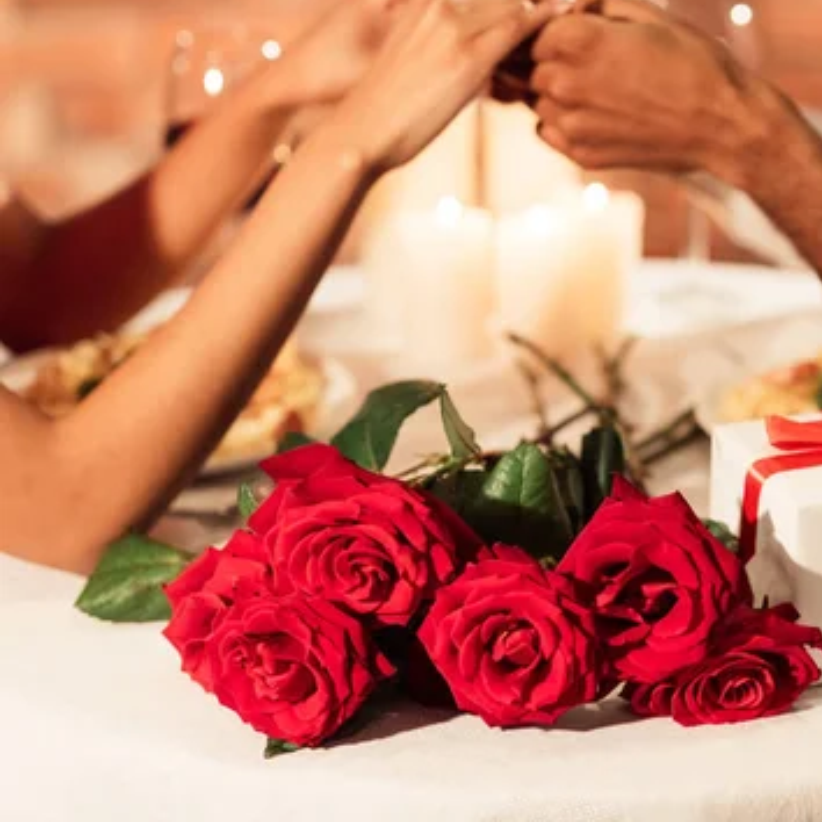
Of the pair the rose bouquet at [460, 590] and the food on plate at [249, 426], the one farther out is the food on plate.
